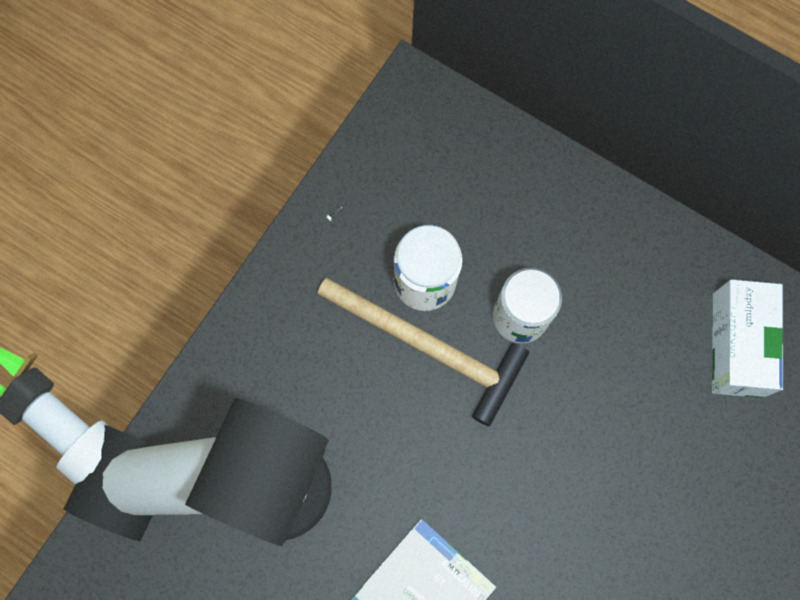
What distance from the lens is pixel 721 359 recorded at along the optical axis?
1269mm

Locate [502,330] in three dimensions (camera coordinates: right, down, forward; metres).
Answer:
(0.133, 0.040, 1.284)

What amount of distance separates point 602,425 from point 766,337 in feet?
0.761

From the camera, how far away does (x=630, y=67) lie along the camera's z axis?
1236mm

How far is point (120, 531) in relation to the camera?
3.784 ft

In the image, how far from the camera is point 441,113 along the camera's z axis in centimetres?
138.7

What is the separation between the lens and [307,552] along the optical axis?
1.238m

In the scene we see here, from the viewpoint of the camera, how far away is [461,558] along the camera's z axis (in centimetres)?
122.9

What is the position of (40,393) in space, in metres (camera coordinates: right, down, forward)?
(-0.432, 0.112, 1.190)

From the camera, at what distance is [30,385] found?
118.4 centimetres

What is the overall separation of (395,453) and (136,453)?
0.328 metres

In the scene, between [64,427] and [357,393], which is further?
[357,393]

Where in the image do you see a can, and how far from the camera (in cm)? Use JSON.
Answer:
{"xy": [527, 305], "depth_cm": 120.7}

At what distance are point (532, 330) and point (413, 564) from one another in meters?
0.325

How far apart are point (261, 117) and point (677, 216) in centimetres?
115.0

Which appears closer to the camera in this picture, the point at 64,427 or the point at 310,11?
the point at 64,427

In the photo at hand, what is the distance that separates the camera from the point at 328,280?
130.2 cm

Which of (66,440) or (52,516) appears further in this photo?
(52,516)

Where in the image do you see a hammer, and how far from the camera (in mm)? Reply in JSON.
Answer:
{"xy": [437, 349], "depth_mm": 1279}
